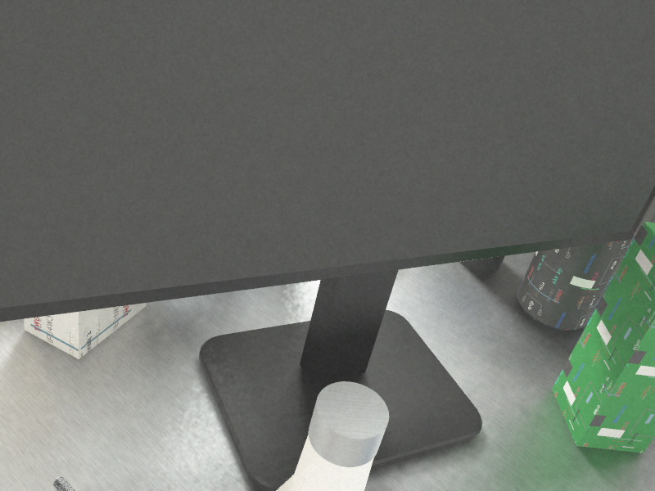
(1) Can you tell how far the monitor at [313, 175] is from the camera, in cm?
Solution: 43.7 centimeters.
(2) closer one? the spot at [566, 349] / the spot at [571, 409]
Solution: The spot at [571, 409].
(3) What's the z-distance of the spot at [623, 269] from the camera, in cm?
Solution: 56.8 centimeters.
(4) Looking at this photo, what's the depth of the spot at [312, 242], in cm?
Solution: 47.2 centimeters.
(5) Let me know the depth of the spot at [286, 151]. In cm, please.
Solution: 41.7 centimeters.
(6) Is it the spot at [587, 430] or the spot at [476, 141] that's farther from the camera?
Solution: The spot at [587, 430].
